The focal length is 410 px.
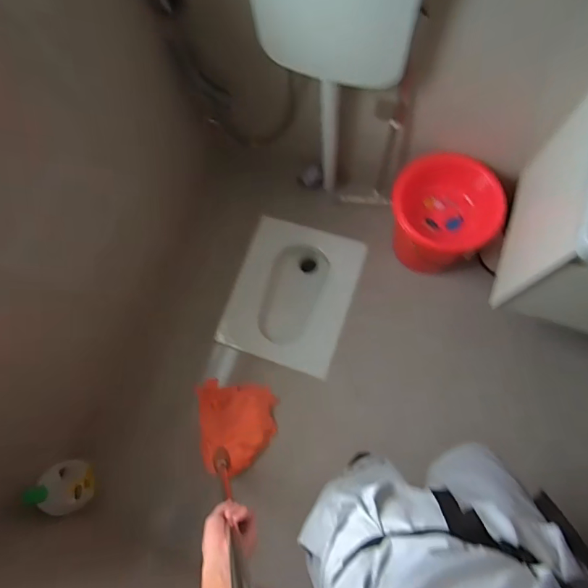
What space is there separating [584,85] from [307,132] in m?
0.853

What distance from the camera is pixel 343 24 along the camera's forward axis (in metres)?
1.008

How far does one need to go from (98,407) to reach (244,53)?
4.386ft

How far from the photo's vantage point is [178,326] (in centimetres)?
176.7

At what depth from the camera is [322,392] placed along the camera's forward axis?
5.154 ft

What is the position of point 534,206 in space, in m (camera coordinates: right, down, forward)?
(0.674, -0.247, 1.165)

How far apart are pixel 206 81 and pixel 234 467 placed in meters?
1.288

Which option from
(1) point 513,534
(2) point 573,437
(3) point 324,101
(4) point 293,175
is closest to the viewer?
(1) point 513,534

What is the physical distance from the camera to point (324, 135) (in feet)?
4.656

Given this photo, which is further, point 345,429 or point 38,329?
point 345,429

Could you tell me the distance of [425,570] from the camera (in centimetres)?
39.5

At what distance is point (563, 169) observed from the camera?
1048 millimetres

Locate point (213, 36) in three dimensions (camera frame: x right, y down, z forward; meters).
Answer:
(-0.244, -0.784, 1.263)

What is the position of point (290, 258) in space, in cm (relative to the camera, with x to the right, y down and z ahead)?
(-1.4, -15.6, 180.6)

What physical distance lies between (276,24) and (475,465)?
3.637 ft

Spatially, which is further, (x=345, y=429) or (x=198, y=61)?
(x=345, y=429)

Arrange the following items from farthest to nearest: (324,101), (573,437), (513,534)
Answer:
(573,437) → (324,101) → (513,534)

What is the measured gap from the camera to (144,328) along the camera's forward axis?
1.673 m

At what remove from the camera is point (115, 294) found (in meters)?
1.582

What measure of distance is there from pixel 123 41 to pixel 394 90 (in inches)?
31.53

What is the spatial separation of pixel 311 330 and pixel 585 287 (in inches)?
38.04

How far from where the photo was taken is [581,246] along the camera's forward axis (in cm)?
79.2
